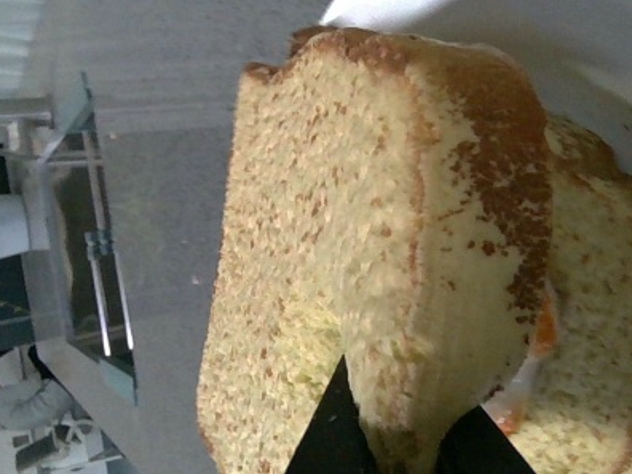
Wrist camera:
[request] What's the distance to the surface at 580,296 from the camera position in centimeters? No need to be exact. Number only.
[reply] 12
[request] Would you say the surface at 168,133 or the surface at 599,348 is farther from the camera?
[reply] surface at 168,133
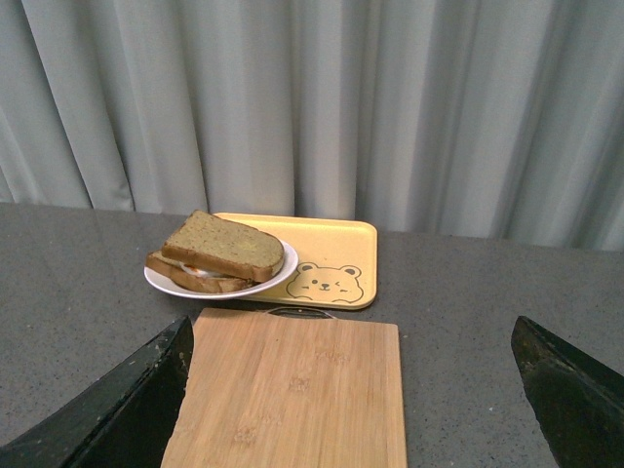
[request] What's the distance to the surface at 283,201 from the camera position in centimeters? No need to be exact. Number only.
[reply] 71
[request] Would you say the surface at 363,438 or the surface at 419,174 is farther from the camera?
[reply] surface at 419,174
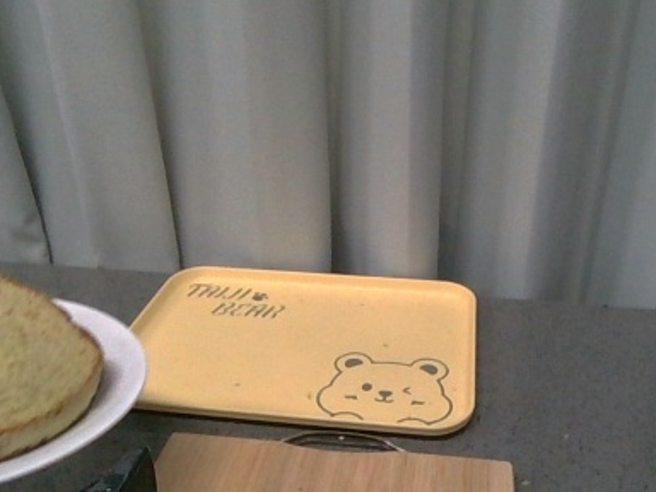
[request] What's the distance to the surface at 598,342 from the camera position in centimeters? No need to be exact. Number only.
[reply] 61
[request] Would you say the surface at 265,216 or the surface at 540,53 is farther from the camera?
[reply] surface at 265,216
